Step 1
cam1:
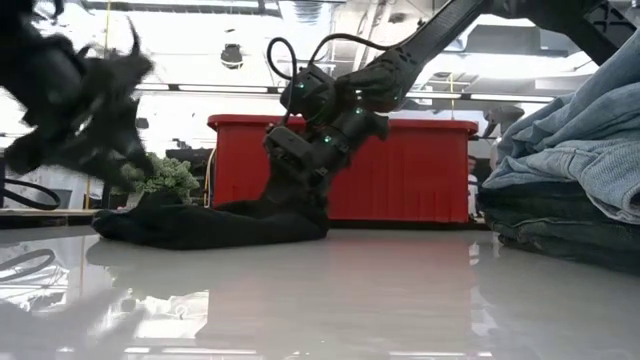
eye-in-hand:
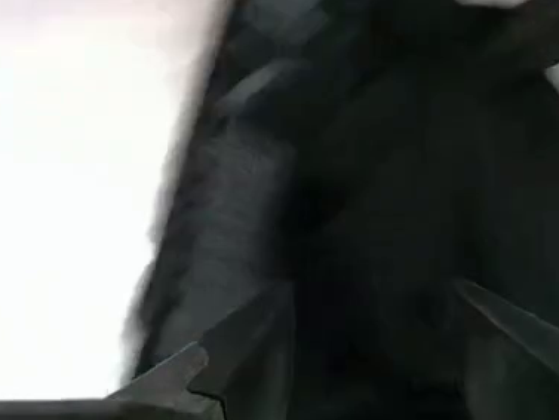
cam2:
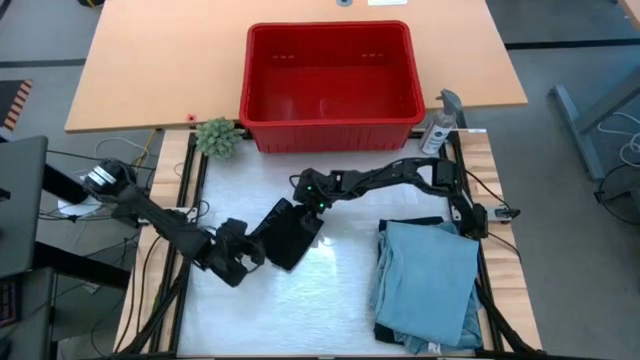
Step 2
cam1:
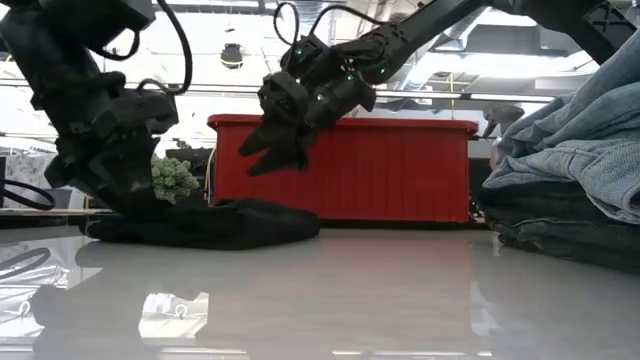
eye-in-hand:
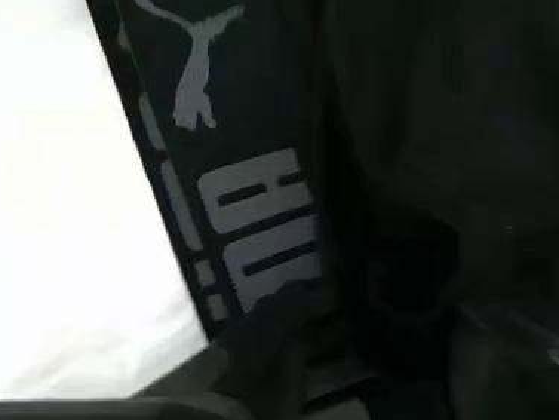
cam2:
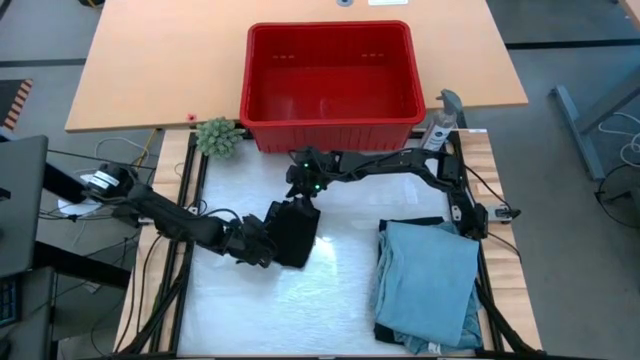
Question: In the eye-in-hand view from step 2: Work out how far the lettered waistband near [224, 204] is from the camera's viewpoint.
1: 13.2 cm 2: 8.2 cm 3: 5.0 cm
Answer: 1

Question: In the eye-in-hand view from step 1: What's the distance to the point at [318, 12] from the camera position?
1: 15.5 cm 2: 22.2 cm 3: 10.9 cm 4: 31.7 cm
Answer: 2

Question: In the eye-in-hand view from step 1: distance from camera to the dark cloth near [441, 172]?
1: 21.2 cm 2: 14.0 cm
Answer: 1

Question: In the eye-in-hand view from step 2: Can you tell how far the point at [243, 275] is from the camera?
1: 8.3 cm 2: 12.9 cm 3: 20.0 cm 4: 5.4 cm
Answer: 2

